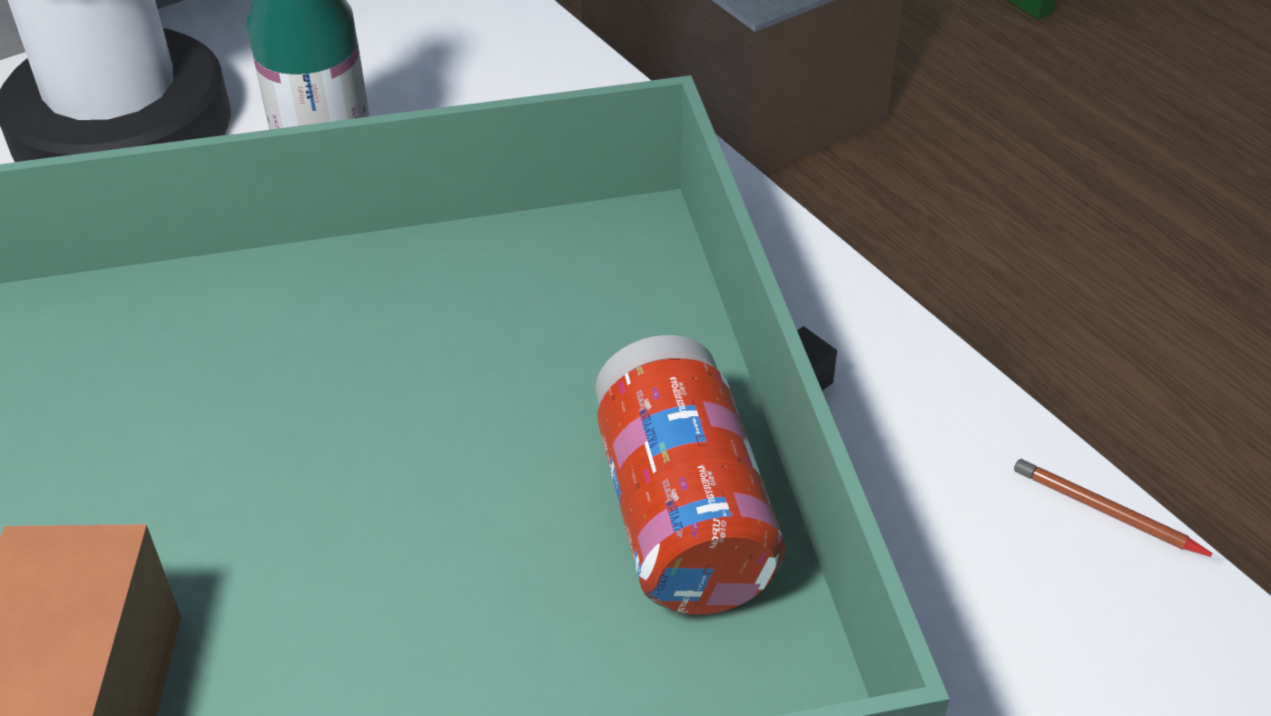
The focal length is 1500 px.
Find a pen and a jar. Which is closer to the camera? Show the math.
Pen: at (1110, 508), depth ≈ 68.8 cm
Jar: at (685, 478), depth ≈ 62.5 cm
Depths: 62.5 < 68.8
Answer: jar
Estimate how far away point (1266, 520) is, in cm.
148.8
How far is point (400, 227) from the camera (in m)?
0.839
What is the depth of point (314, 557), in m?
0.676
